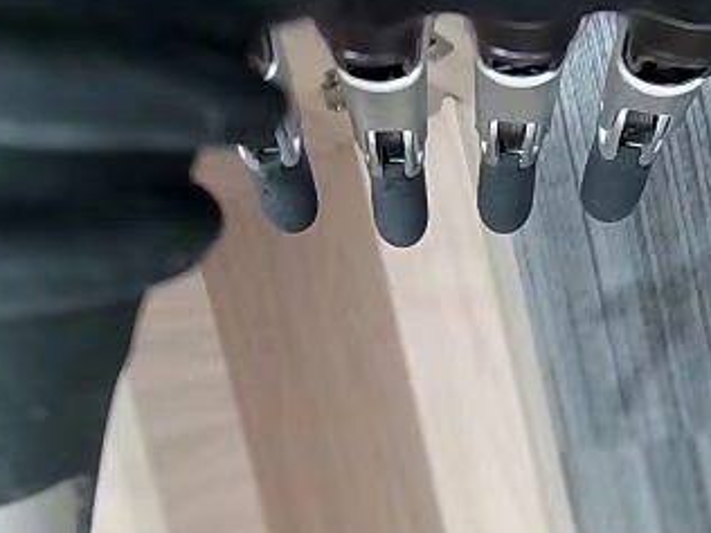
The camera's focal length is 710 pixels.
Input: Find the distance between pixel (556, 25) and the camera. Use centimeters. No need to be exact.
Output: Around 10 centimeters
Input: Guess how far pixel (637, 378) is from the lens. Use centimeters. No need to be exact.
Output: Around 61 centimeters
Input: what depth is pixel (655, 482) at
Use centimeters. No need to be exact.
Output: Around 61 centimeters
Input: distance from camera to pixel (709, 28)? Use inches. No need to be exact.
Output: Around 4 inches
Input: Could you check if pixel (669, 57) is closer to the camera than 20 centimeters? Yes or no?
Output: Yes
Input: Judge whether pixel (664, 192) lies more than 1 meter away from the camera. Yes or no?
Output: No
